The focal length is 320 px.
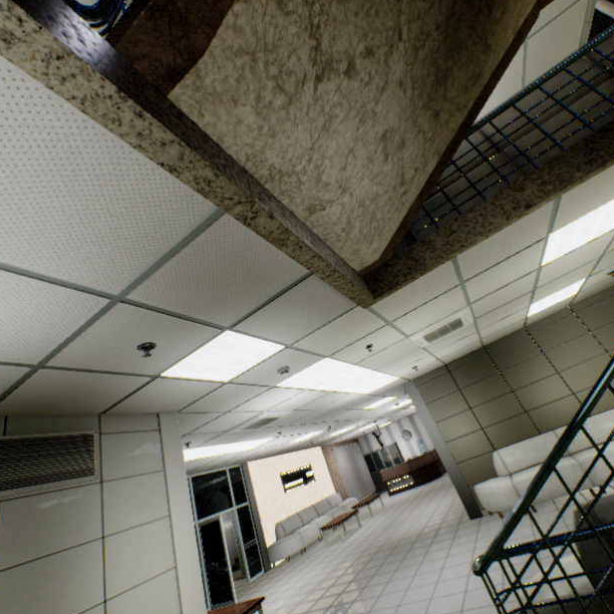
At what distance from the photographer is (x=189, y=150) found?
133 centimetres

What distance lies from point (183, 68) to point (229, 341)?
2.24 m

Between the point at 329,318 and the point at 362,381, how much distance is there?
3.67 metres

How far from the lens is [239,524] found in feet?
33.9

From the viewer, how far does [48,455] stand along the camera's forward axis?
2994mm

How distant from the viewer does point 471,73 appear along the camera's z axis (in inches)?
111

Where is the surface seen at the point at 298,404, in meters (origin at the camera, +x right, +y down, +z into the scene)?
(-0.17, 1.98, 6.51)

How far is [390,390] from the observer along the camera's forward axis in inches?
352

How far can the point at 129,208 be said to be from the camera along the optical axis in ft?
5.13

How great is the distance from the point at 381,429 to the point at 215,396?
18.2 meters

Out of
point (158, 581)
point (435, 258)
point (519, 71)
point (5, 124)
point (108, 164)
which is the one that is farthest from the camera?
point (519, 71)

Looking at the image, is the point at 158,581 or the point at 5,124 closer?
the point at 5,124

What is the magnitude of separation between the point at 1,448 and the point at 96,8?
3373 millimetres

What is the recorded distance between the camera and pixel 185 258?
1980 millimetres

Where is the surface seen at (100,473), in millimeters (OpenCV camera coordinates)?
(-2112, 1705, 3262)

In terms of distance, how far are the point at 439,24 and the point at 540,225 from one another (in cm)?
214

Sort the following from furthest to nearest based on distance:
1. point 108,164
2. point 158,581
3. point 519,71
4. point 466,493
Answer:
point 466,493
point 519,71
point 158,581
point 108,164

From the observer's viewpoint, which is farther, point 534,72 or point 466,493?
point 466,493

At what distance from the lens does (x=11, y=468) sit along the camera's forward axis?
8.98 ft

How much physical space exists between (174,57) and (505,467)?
28.7ft

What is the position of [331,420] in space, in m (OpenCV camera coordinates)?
(0.77, 3.54, 10.00)

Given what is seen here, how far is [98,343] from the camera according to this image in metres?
2.42

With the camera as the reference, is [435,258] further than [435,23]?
Yes
